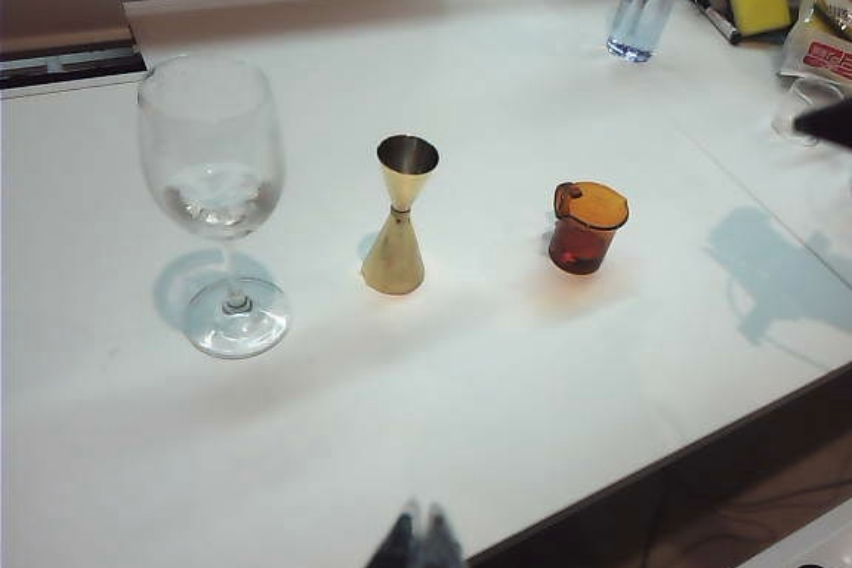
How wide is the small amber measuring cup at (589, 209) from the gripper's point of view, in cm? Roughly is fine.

approx. 5 cm

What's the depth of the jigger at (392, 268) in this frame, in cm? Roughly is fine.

approx. 53 cm

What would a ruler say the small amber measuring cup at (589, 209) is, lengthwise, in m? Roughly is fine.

approx. 0.08 m

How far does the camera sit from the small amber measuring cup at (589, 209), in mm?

approx. 576 mm

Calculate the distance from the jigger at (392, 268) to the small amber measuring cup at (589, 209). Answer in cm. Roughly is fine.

approx. 18 cm

